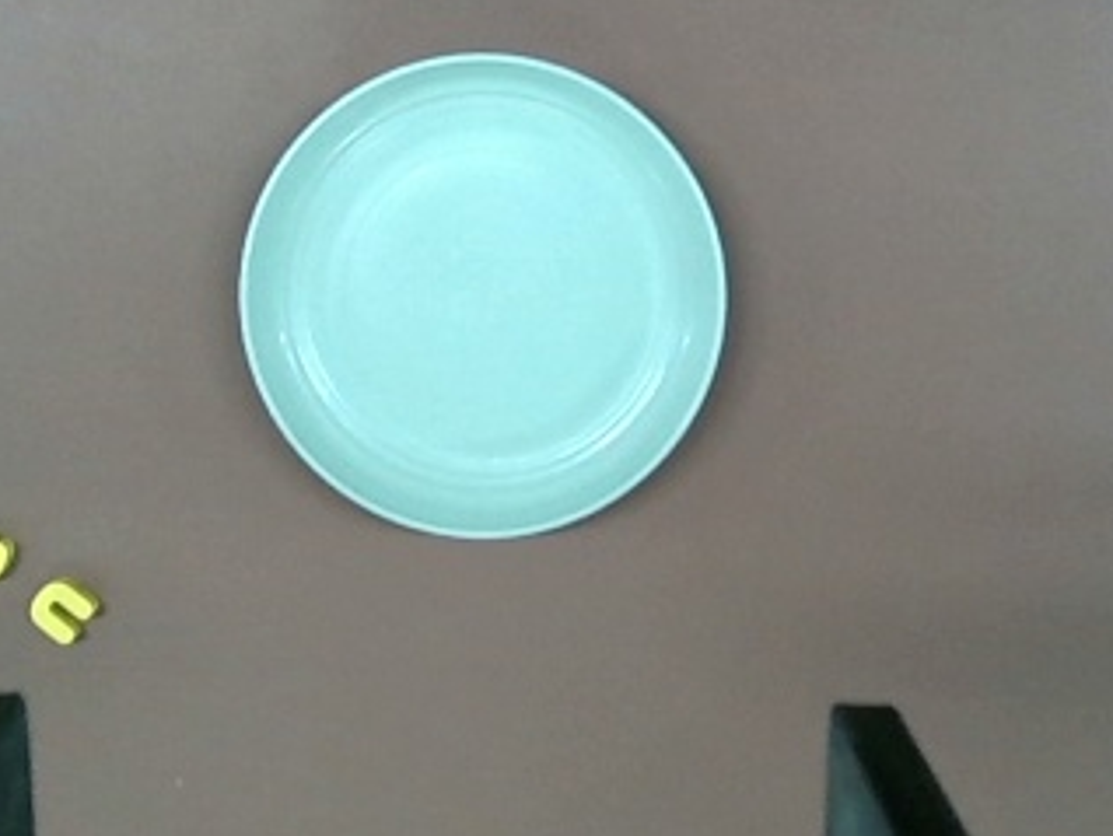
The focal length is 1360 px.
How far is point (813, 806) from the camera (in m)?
0.584
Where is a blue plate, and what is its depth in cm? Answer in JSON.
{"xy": [477, 260], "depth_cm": 57.3}
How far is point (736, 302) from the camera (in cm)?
57.4
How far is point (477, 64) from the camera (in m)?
0.550
